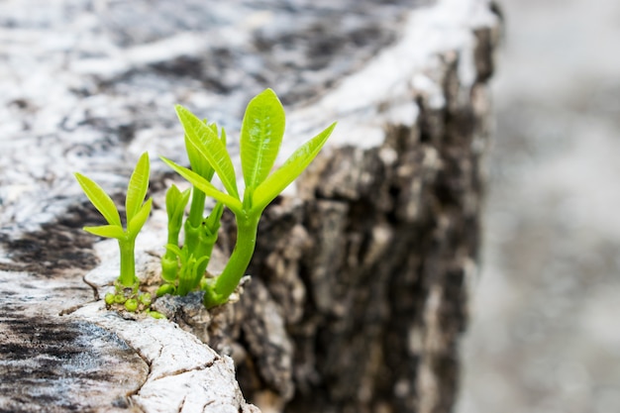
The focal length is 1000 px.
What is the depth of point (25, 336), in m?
0.274
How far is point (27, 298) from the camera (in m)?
0.294
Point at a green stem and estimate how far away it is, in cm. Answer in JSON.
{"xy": [235, 261], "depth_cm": 28.6}
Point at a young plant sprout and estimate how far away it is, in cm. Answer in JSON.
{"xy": [254, 178], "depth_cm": 27.6}
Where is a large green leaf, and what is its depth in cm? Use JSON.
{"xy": [260, 137], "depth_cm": 27.9}
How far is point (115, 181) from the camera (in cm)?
36.2
